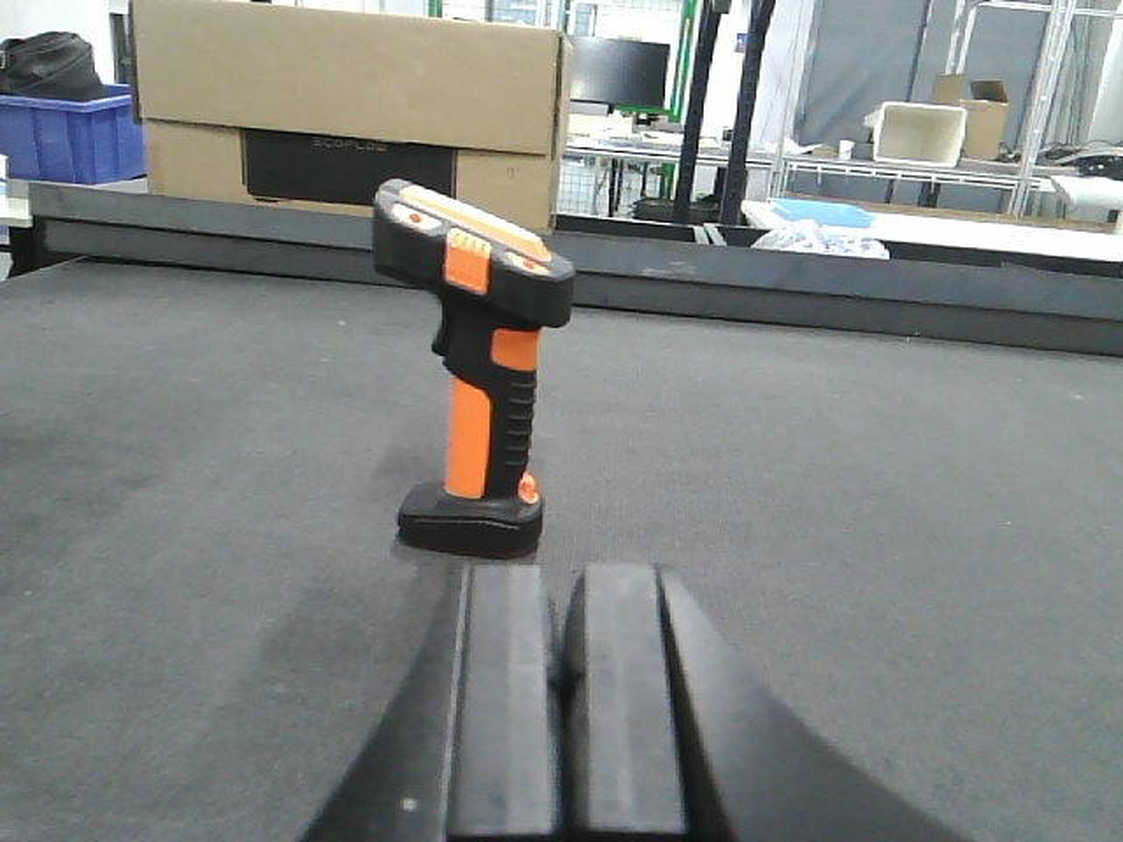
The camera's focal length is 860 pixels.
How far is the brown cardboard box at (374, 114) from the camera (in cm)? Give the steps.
Physical span ≈ 47.1 cm
Edges: (139, 93), (562, 131)
Apparent span = √((562 - 139)² + (131 - 93)²) = 425 px
Distance = focal length × physical span / apparent span = 860 × 47.1 / 425 = 95.3 cm
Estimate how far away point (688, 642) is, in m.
0.094
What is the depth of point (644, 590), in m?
0.103
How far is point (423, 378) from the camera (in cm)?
71.1
